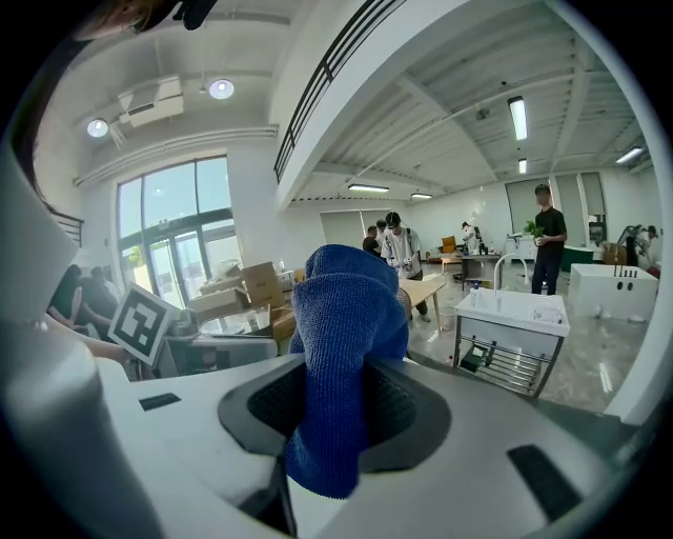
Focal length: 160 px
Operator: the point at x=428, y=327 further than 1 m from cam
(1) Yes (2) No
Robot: (1)
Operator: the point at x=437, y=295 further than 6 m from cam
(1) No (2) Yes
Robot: (1)
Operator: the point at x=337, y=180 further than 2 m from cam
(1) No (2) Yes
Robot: (2)
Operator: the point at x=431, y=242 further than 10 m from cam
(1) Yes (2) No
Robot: (2)
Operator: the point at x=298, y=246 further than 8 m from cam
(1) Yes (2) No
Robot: (2)
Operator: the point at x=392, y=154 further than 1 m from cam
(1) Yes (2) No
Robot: (1)
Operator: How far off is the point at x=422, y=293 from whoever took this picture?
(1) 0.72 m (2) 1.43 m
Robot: (2)
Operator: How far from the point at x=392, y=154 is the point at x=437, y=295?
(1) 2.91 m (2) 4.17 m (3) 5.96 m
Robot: (1)
